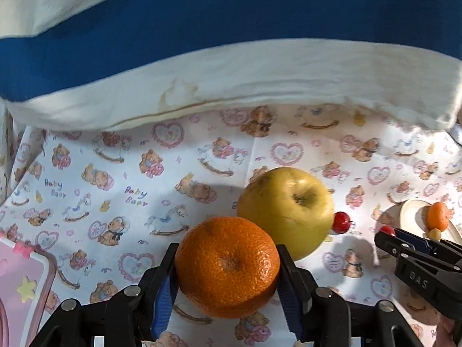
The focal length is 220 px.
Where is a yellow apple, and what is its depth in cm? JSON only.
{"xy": [285, 201], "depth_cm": 16.9}
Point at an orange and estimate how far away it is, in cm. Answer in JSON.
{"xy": [225, 260], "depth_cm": 8.8}
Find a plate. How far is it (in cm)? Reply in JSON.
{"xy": [414, 209], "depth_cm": 25.7}
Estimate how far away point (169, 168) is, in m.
0.254
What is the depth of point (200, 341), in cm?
15.0
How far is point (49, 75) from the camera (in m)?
0.112
